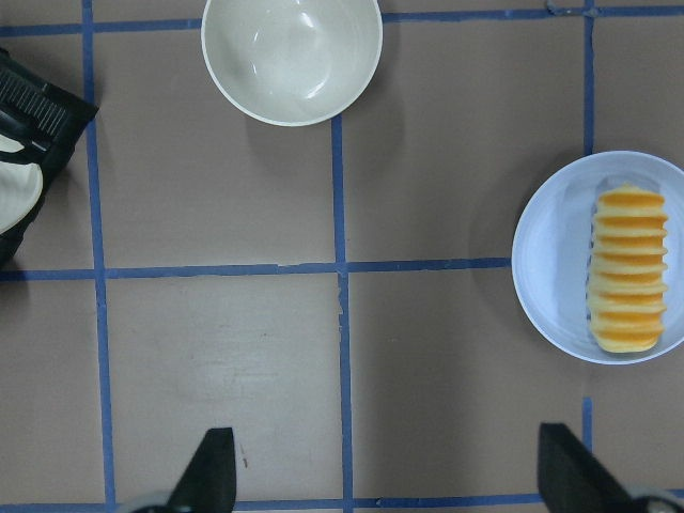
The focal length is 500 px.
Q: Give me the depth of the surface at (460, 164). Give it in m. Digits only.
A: 0.48
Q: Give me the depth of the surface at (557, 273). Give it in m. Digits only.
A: 0.48
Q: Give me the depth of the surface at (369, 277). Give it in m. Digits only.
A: 0.49
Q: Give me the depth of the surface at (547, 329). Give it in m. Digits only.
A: 0.47
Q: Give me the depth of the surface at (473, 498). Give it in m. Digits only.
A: 0.50
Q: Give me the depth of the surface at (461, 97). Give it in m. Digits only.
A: 0.48
